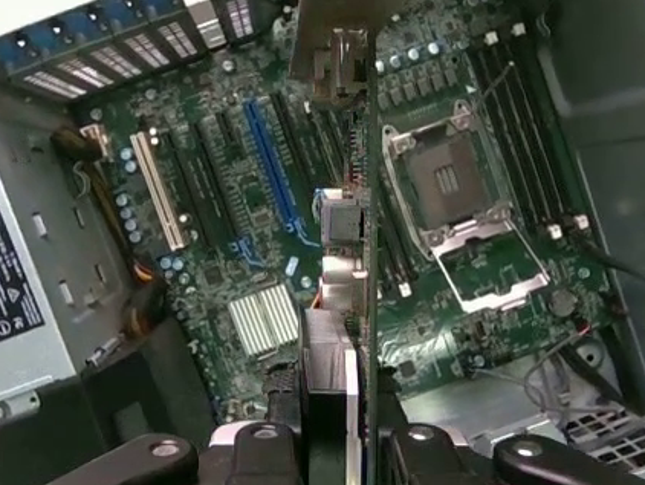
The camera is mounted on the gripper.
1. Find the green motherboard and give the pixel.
(254, 222)
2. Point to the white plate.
not visible
